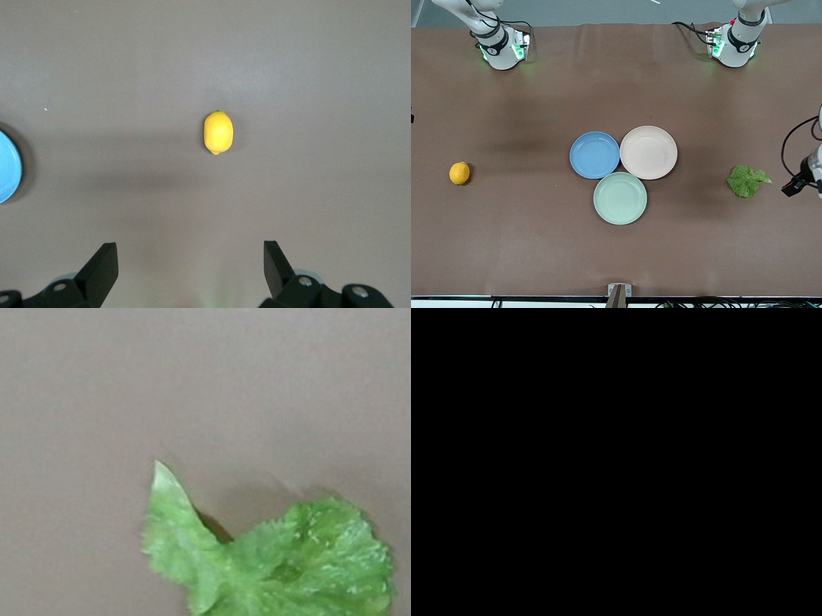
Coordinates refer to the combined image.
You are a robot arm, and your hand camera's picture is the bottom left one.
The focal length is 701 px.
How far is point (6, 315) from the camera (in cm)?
43.8
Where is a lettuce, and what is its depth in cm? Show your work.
Pixel: (274, 589)
Endpoints: (150, 566), (388, 614)
Apparent span = √((388 − 150)² + (614 − 566)²) = 243 px
Physical span ≈ 14.7 cm
Distance = focal length × physical span ÷ apparent span = 701 × 14.7 ÷ 243 = 42.4 cm
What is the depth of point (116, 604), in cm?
44.1
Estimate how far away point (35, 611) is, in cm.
45.0
